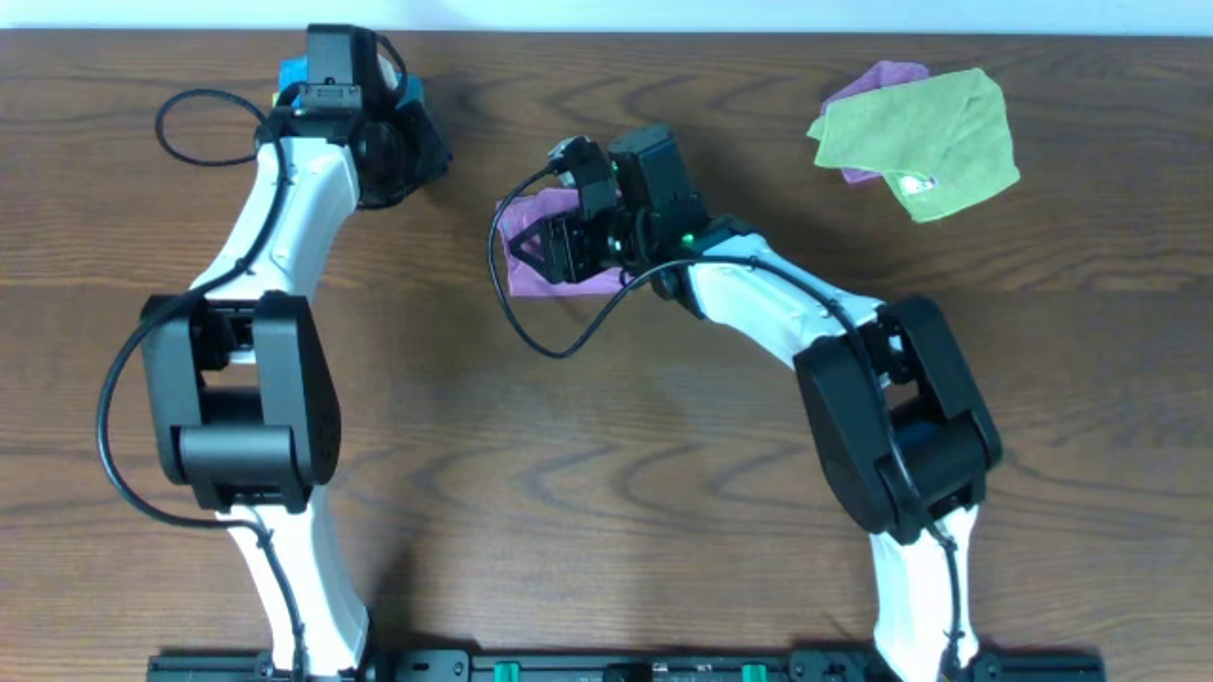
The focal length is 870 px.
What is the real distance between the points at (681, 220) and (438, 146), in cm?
24.9
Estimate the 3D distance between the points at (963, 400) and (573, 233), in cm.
40.1
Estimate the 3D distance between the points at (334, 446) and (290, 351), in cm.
9.4
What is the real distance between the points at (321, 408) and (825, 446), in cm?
31.6
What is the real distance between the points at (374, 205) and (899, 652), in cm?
61.1
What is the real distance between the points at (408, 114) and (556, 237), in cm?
18.4
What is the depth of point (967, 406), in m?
0.524
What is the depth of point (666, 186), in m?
0.723
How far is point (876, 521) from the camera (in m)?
0.526
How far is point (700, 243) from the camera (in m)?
0.698
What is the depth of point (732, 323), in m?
0.667
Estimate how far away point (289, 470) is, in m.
0.520
